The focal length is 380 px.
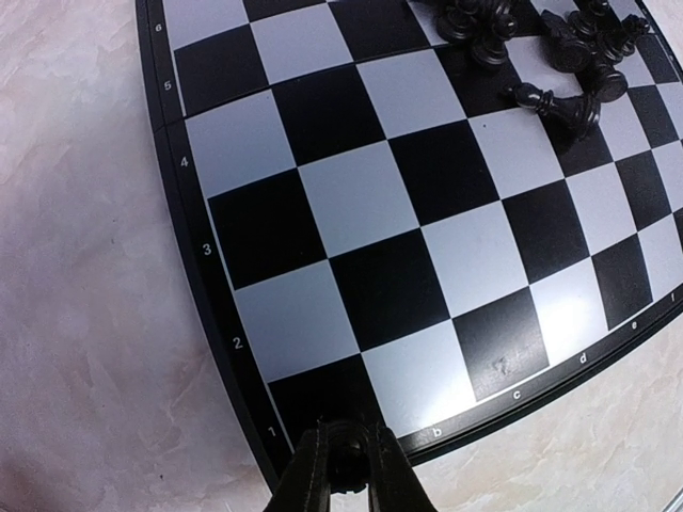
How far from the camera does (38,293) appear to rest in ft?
0.418

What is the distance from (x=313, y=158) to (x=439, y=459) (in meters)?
0.123

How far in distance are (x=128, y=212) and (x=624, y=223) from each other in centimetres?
20.2

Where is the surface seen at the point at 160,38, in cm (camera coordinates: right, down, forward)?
(-7.4, -8.8, 12.3)

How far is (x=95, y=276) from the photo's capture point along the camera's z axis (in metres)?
0.130

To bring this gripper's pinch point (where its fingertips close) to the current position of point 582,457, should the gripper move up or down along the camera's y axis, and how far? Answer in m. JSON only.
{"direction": "down", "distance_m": 0.043}

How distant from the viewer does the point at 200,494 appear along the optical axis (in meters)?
0.125

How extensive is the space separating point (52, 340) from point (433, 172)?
0.168 meters

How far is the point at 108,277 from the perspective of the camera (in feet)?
0.426

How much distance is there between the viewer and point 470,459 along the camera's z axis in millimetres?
132

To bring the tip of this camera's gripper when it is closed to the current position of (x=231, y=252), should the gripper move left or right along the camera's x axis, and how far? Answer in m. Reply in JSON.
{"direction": "left", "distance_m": 0.037}

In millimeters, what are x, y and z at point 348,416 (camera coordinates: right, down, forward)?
(2, 52, 116)

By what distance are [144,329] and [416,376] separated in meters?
0.101

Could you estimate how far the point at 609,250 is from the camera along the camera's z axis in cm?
12.5

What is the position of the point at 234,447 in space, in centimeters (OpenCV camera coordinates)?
(-4.2, 7.3, 12.8)

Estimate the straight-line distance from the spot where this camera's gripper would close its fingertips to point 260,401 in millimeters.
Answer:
35

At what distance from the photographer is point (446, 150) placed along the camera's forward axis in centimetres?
12.3

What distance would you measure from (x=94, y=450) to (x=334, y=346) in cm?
11.9

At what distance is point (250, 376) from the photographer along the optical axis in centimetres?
11.5

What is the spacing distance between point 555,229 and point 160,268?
14.8cm

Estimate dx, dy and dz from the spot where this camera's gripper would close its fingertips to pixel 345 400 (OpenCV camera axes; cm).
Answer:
(0.0, -0.4, 2.2)

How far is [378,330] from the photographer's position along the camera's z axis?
0.388 feet
